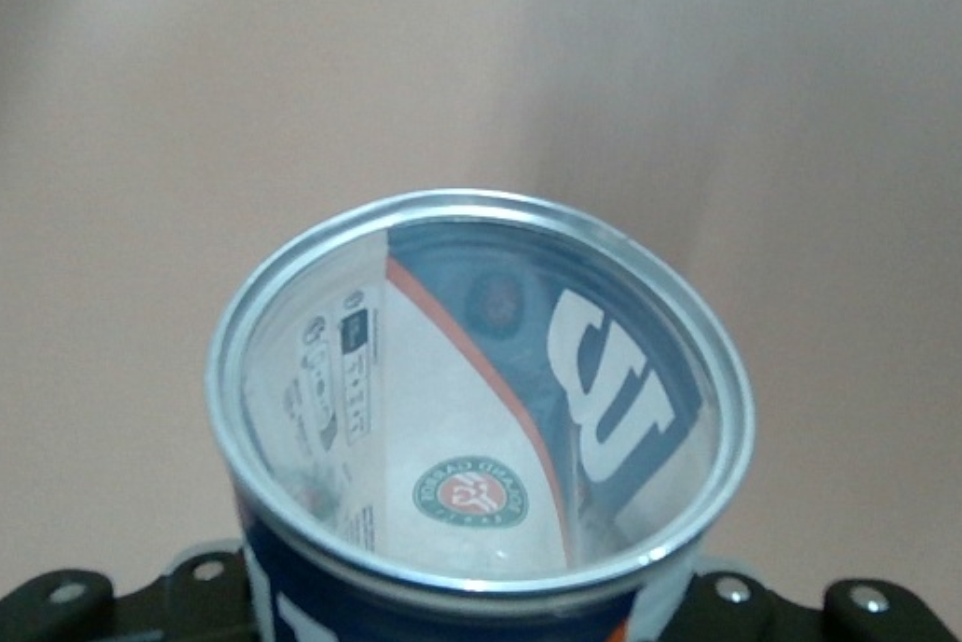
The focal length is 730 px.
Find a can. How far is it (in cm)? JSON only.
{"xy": [483, 417], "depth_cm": 16.1}
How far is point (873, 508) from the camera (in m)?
0.319
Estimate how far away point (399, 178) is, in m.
0.330
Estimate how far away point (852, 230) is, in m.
0.320
